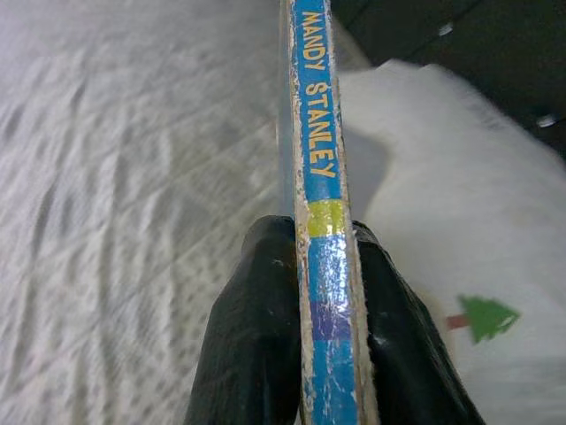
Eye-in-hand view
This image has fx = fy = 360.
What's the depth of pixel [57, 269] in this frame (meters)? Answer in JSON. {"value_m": 0.392}
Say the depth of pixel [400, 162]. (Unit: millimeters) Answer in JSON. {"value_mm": 421}
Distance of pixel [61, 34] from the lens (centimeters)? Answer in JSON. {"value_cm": 71.9}
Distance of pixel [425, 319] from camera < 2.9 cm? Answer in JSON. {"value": false}
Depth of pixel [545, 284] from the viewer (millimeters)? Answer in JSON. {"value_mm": 322}
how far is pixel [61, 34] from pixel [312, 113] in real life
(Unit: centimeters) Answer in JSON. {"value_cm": 85.7}
